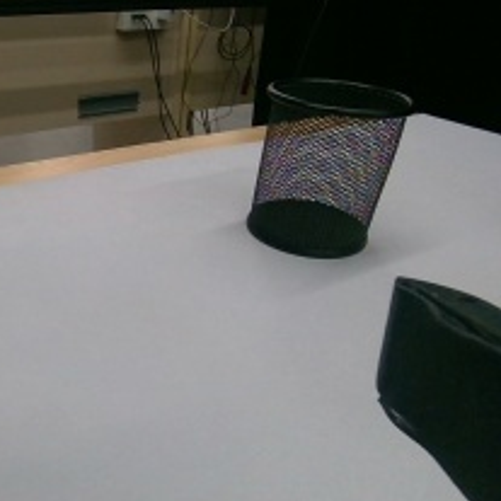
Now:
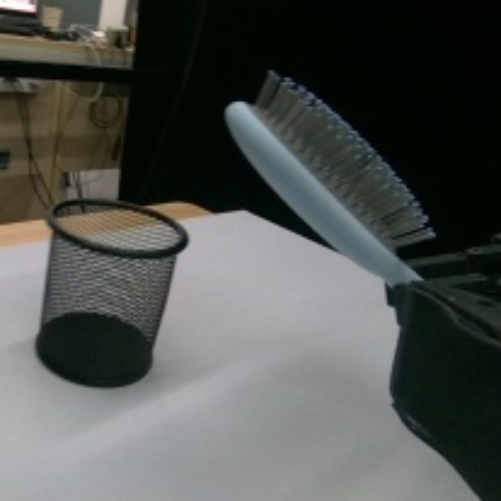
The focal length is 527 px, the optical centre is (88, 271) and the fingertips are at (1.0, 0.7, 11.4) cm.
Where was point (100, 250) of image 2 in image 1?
[326, 113]
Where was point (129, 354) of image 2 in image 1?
[347, 231]
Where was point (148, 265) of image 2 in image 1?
[382, 127]
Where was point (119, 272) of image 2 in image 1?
[333, 153]
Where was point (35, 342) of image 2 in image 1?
[246, 223]
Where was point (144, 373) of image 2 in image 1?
[361, 248]
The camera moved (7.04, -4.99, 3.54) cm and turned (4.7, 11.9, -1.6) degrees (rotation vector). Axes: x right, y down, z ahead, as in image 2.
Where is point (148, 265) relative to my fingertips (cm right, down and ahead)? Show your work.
Match in image 1: (382, 127)
Lens distortion: small
Corrected for the turn = (382, 127) rotated by (-4.7, -11.9, 1.6) degrees = (251, 189)
Disparity in x = 251 - 148 = 103 px
Pixels from centre = 251 - 88 = 163 px
Depth = (focal length * move right - pixels from centre * move ahead) / disparity = (527 * 7.04 - 163 * 3.54) / 103 = (3710.08 - 577.02) / 103 = 3133.06 / 103 = 30.4 cm
Right of the camera = (x - centre x) * depth / focal length = (148 - 88) * 30.4 / 527 = 3.5 cm
Down from the camera = (y - centre y) * depth / focal length = (265 - 271) * 30.4 / 527 = -0.3 cm
Offset = (right, down, depth) - fingertips = (3.5, -0.3, 30.4) - (1.0, 0.7, 11.4) = (2.5, -1.0, 19.0) cm
Between the fingers? no
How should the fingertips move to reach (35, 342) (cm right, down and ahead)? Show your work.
Match in image 1: (246, 223)
Lens distortion: small
Corrected for the turn = (246, 223) rotated by (-4.7, -11.9, 1.6) degrees = (132, 270)
Disparity in x = 132 - 35 = 97 px
Pixels from centre = 132 - 88 = 44 px
Depth = (focal length * move right - pixels from centre * move ahead) / disparity = (527 * 7.04 - 44 * 3.54) / 97 = (3710.08 - 155.76) / 97 = 3554.32 / 97 = 36.6 cm
Right of the camera = (x - centre x) * depth / focal length = (35 - 88) * 36.6 / 527 = -3.7 cm
Down from the camera = (y - centre y) * depth / focal length = (342 - 271) * 36.6 / 527 = 4.9 cm
Offset = (right, down, depth) - fingertips = (-3.7, 4.9, 36.6) - (1.0, 0.7, 11.4) = (-4.7, 4.2, 25.2) cm
Between the fingers? no
